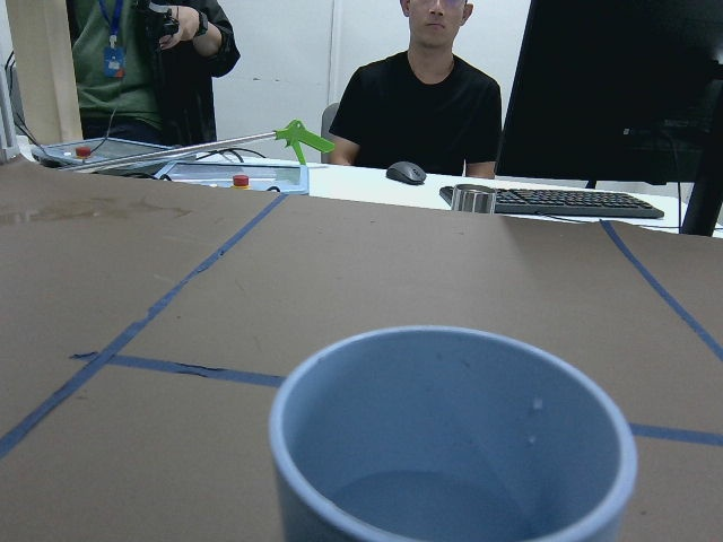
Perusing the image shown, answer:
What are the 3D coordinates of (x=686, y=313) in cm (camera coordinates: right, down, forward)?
(26.7, 3.6, 43.0)

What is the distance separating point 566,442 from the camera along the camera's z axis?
0.140 m

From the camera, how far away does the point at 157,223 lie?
0.544 metres

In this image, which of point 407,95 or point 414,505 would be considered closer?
point 414,505

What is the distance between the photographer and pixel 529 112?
0.677 m

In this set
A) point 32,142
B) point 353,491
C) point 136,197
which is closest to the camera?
point 353,491

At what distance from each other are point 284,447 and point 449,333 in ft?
0.183

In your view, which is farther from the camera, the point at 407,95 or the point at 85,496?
the point at 407,95

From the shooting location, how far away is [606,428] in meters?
0.127

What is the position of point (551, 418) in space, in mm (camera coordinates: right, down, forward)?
(52, 41, 143)

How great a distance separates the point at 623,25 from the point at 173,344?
0.648m

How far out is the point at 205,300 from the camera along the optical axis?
391 millimetres

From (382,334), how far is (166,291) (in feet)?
0.981

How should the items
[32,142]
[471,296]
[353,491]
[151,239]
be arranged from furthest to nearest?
[32,142], [151,239], [471,296], [353,491]

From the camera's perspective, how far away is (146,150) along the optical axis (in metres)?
1.211

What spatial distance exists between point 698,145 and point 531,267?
439mm

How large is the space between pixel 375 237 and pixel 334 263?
8.8 cm

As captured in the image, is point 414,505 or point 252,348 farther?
point 252,348

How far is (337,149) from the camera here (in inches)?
61.23

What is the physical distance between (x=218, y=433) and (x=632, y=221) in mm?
1020

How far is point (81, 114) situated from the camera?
1556mm

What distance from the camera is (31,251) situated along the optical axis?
1.481ft

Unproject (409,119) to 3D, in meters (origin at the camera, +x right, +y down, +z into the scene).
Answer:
(0.133, -0.430, 1.494)
